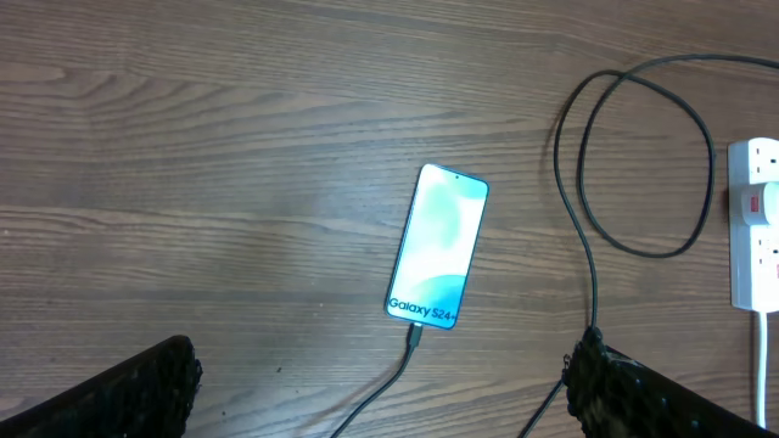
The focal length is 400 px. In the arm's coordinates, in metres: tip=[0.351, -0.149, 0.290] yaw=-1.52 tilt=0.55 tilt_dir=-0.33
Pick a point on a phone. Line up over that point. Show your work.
Phone: at (450, 196)
Going straight down, the gripper lands at: (320, 269)
Gap right in the picture ≈ 0.130 m
Gap up in the picture ≈ 0.073 m
Picture right, in the arm's axes = (cos(yaw), sin(yaw)) = (cos(-1.52), sin(-1.52)) = (0.051, -0.999)
Picture up, in the arm's axes = (-sin(yaw), cos(yaw)) = (0.999, 0.051)
Move = gap right * picture right + gap up * picture up = 0.130 * (0.051, -0.999) + 0.073 * (0.999, 0.051) = (0.080, -0.126) m
Target = tip + move = (0.351, -0.149) + (0.080, -0.126) = (0.431, -0.275) m
Length of the move = sqrt(0.080^2 + (-0.126)^2) = 0.149 m
Lined up before the move (within 0.02 m)? 0.149 >= 0.02, so no
